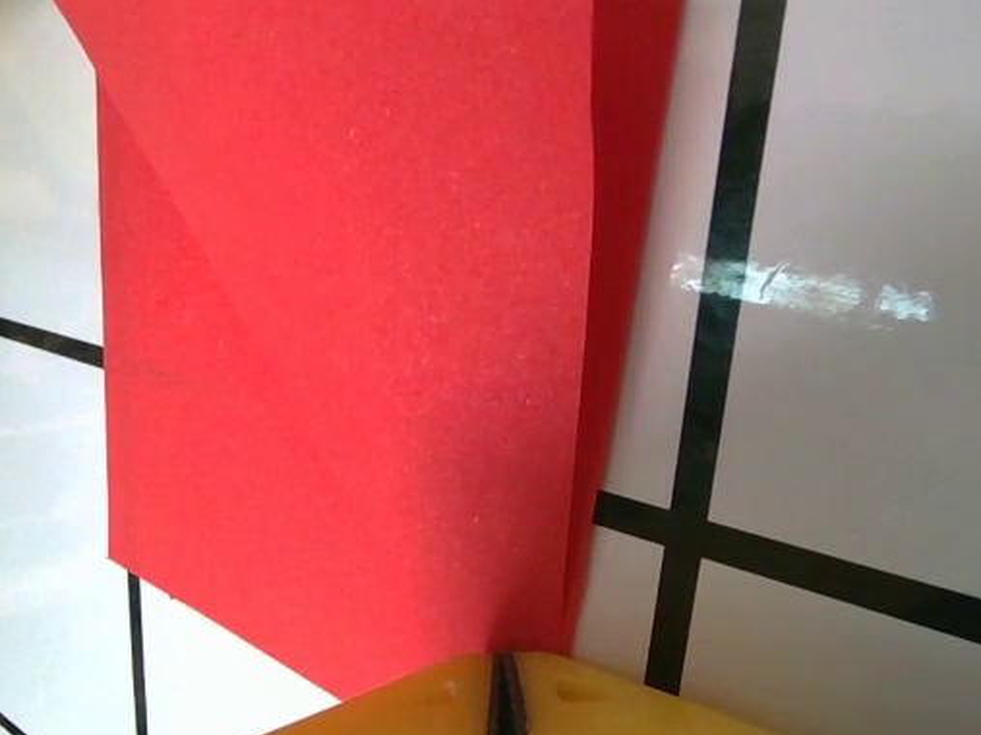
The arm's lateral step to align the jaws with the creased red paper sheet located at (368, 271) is 17 mm left.
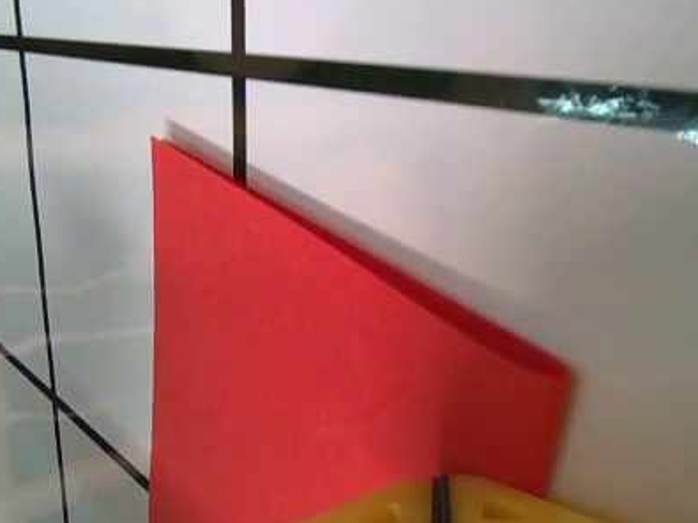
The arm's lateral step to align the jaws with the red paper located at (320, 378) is 19 mm left.
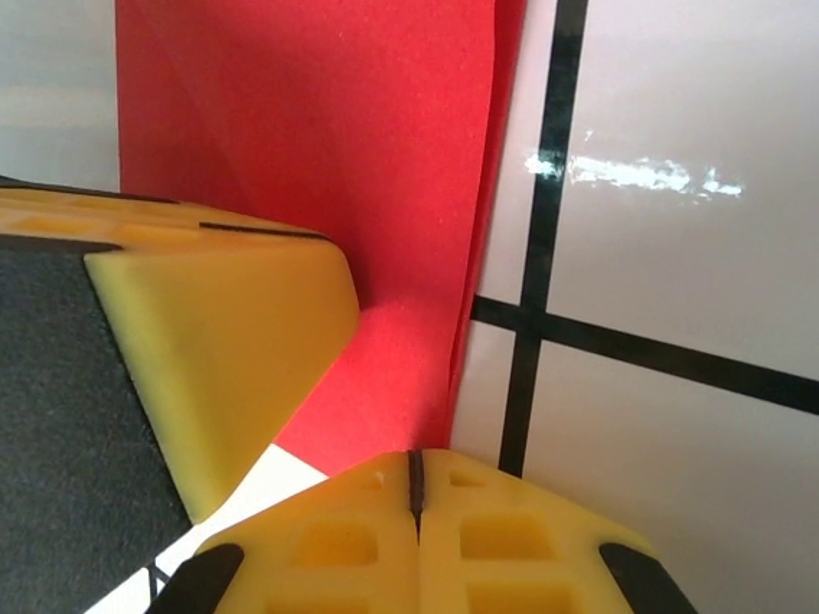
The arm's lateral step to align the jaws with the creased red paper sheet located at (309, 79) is 18 mm left.
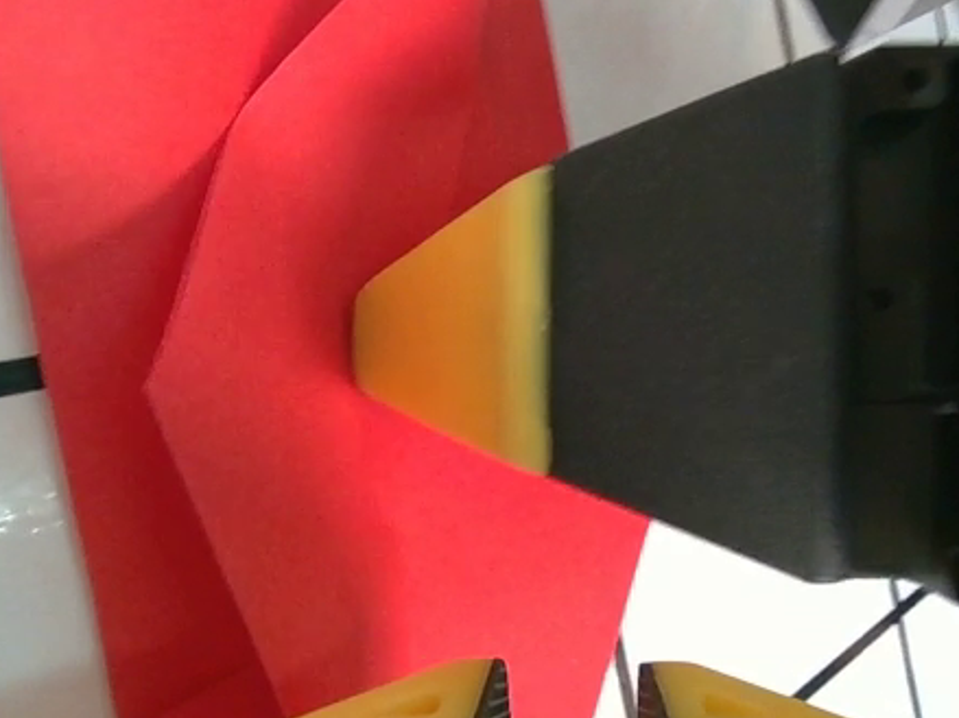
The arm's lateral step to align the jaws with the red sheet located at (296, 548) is 37 mm left.
